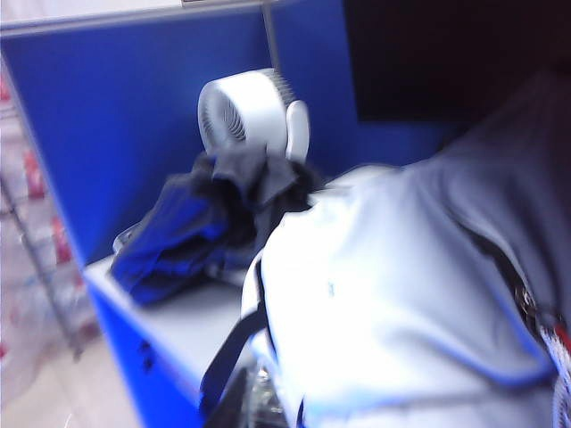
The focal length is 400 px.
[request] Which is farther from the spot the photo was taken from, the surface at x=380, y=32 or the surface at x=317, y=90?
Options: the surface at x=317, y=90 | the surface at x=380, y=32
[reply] the surface at x=317, y=90
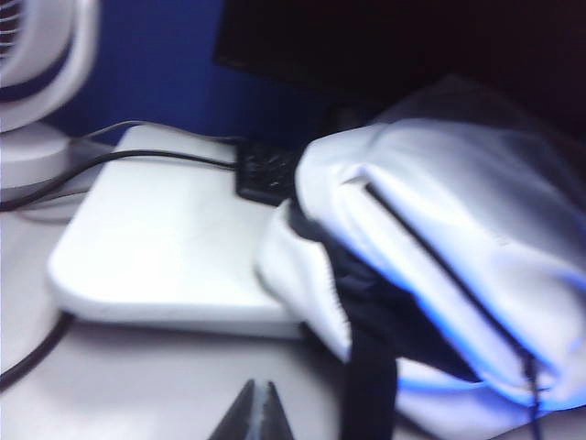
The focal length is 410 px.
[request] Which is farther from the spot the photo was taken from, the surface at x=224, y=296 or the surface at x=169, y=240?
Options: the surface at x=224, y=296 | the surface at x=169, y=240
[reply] the surface at x=169, y=240
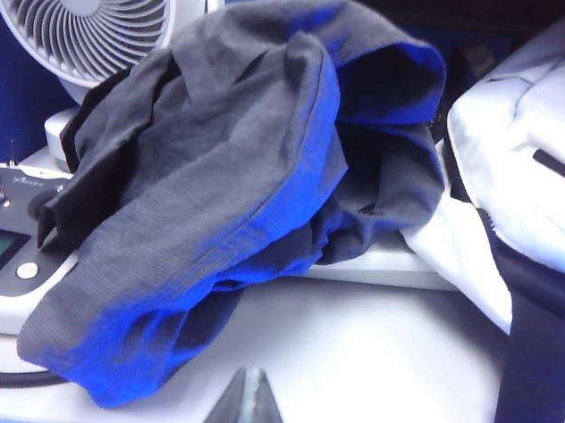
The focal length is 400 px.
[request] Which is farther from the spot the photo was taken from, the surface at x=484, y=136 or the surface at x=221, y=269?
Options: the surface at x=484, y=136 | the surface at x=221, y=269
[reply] the surface at x=484, y=136
